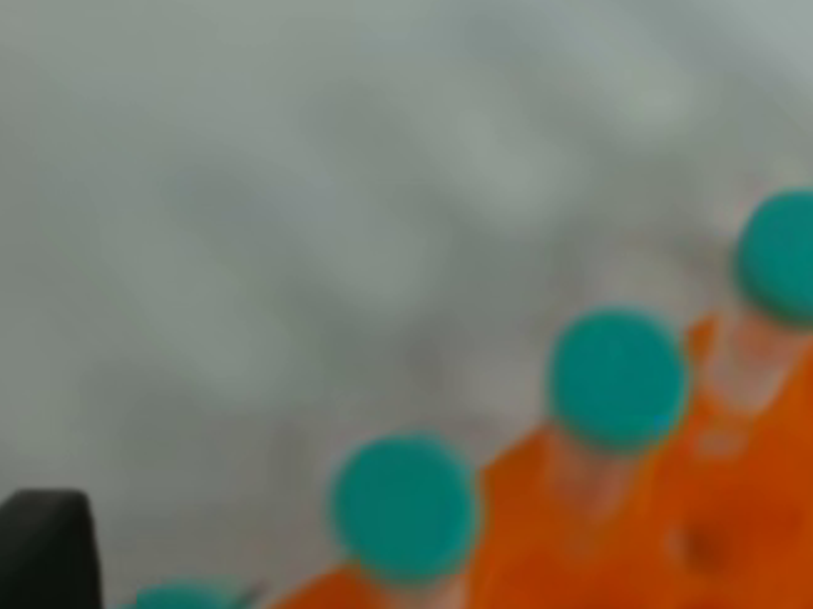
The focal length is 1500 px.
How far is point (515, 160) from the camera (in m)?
0.378
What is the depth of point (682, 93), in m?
0.390
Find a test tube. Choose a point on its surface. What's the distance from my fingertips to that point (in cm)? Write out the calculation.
Where the fingertips would meet: pixel (549, 591), depth ≈ 12.4 cm
Test tube: pixel (404, 500), depth ≈ 21.7 cm
Ahead = object depth − fingertip depth = 21.7 − 12.4 = 9.3 cm
Right of the fingertips ≈ -1.8 cm
Down from the fingertips ≈ 1.0 cm
Total distance = √(ahead² + right² + down²) = √(9.3² + (-1.8)² + 1.0²) = 9.5 cm
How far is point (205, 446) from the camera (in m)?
0.338
